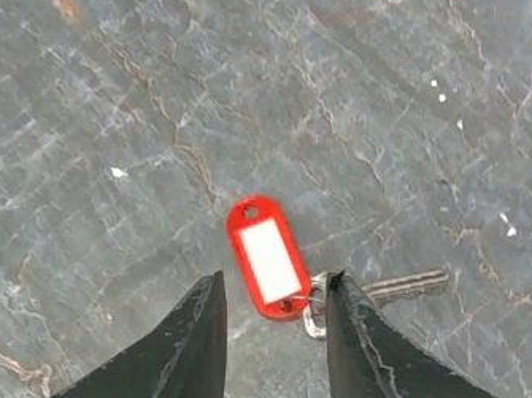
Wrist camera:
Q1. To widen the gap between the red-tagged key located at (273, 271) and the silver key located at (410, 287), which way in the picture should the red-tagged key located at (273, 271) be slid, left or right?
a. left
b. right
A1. a

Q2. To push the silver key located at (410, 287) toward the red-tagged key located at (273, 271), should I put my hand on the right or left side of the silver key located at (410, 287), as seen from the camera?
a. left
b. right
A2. b

